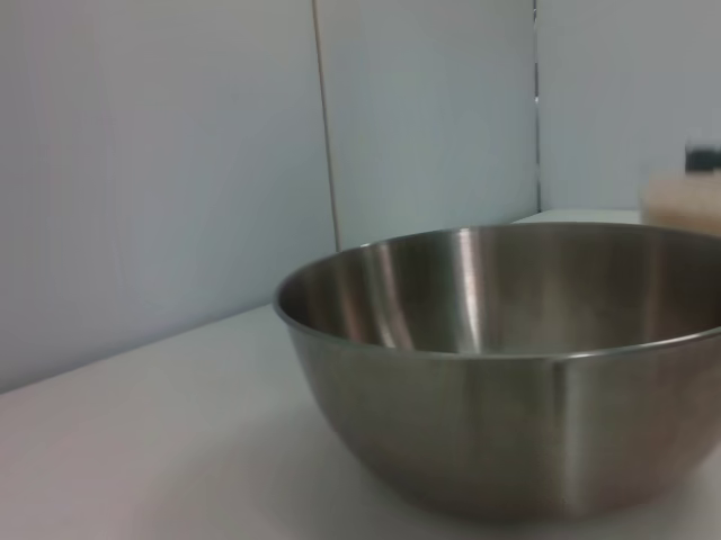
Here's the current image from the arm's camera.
how far between the point at column 607, row 384 and the bowl at column 513, row 360
Answer: about 0.031 m
how far between the point at column 349, row 95 and the point at column 110, row 161
Answer: about 0.267 m
how far between the point at column 495, row 32 and the point at column 317, row 497
Answer: about 0.714 m
how far between the point at column 441, row 360 and the point at column 201, row 291
Answer: about 0.412 m
Tell me the distance from the viewpoint to the point at column 441, row 360.
Answer: about 0.221 m
